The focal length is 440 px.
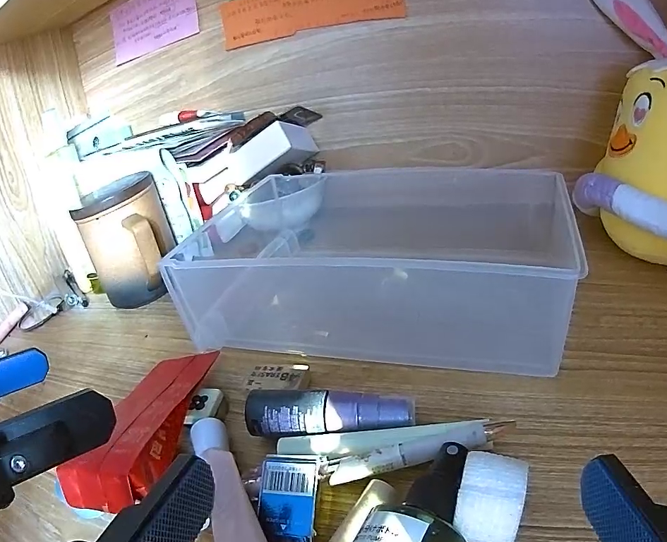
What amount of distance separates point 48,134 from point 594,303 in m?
0.52

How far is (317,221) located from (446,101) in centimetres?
17.7

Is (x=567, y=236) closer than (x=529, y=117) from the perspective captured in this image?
Yes

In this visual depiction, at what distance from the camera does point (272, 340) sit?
0.28 meters

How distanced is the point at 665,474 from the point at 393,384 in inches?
6.21

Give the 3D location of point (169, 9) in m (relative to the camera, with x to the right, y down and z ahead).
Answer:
(-0.210, -0.325, 0.440)

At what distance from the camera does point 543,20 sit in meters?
0.33

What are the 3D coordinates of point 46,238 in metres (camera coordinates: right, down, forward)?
(-0.390, -0.059, 0.497)

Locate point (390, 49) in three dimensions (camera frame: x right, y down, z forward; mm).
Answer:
(50, -227, 401)

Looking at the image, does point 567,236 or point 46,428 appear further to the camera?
point 567,236

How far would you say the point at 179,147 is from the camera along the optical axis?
40.5 centimetres

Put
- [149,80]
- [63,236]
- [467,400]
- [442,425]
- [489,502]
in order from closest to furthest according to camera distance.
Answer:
1. [489,502]
2. [442,425]
3. [467,400]
4. [63,236]
5. [149,80]

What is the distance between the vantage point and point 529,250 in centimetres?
33.6

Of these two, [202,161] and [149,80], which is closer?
[202,161]

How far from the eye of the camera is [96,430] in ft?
0.41

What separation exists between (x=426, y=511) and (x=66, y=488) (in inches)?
6.92

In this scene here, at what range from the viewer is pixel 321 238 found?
40.8cm

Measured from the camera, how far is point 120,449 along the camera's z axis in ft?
0.62

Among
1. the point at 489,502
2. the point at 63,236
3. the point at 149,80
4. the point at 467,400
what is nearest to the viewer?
the point at 489,502

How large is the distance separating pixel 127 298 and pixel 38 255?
22.5cm

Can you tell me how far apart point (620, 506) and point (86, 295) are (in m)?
0.53

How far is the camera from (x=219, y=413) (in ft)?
0.79

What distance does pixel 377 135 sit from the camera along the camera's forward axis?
45.2 cm
